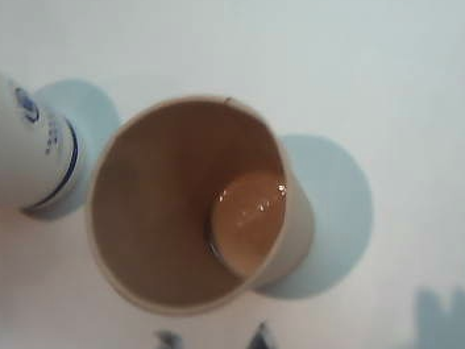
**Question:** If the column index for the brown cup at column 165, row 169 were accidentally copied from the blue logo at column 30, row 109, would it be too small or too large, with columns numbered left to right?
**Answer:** too small

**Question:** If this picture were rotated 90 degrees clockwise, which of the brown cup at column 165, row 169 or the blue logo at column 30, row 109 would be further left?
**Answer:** the brown cup

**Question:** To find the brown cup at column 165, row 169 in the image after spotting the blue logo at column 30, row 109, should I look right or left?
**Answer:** right

